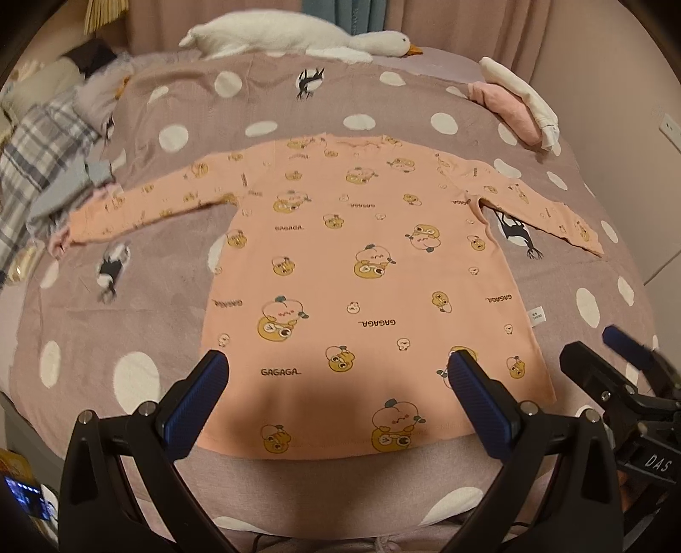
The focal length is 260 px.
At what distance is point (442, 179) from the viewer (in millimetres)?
377

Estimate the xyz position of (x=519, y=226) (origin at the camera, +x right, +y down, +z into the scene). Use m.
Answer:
(0.279, -0.080, 0.335)

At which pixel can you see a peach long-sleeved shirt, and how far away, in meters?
(362, 272), 0.273 meters

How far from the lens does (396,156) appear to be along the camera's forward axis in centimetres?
40.6

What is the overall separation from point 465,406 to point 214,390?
100 millimetres

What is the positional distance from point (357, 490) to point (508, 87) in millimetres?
805

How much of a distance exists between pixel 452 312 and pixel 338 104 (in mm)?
484

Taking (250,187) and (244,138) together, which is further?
(244,138)

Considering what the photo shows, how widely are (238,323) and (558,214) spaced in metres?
0.57

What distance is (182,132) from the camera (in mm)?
412

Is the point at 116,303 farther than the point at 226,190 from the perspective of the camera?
No

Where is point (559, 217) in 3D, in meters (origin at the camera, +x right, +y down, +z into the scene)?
(0.426, -0.118, 0.364)

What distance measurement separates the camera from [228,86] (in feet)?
1.41

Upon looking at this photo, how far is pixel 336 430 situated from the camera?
186 mm

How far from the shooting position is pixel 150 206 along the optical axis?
32.1 cm

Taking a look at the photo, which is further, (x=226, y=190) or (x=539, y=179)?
(x=539, y=179)

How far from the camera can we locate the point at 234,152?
15.50 inches

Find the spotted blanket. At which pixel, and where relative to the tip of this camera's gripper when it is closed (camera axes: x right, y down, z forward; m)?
[149,297], offset (-0.219, -0.012, 0.110)

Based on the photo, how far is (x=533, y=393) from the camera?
0.20 m
